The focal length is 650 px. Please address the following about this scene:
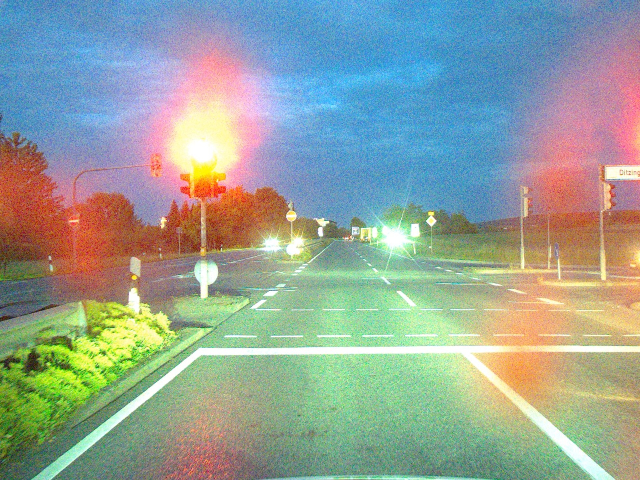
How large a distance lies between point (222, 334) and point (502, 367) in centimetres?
456

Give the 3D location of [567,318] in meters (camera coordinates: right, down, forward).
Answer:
(4.77, 1.44, 12.27)

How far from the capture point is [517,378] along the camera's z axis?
686 centimetres

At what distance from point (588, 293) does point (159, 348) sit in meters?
13.8

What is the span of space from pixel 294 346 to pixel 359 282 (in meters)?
13.3

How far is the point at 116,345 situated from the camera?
702cm

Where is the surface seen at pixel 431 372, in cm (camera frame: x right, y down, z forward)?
(126, 142, 725)

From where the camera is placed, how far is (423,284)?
21.2 m

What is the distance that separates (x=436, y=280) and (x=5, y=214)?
26175 millimetres

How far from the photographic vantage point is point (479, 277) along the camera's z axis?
2499cm

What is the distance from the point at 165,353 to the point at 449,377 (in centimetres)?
345

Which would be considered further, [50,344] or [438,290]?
[438,290]

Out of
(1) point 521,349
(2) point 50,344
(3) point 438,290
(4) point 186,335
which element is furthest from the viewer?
(3) point 438,290

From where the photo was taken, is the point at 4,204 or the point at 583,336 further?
the point at 4,204

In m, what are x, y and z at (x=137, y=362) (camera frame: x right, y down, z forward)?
(-1.94, 1.24, 6.97)

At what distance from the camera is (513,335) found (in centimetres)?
988

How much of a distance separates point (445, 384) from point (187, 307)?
8.00 m

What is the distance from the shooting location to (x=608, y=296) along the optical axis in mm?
17207

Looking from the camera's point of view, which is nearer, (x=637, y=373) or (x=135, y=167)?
(x=637, y=373)

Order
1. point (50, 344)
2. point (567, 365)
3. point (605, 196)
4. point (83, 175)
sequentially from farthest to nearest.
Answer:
point (83, 175)
point (605, 196)
point (567, 365)
point (50, 344)

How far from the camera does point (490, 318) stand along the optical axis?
12.2m

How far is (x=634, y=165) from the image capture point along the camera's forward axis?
21.4m

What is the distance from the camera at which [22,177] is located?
139 ft
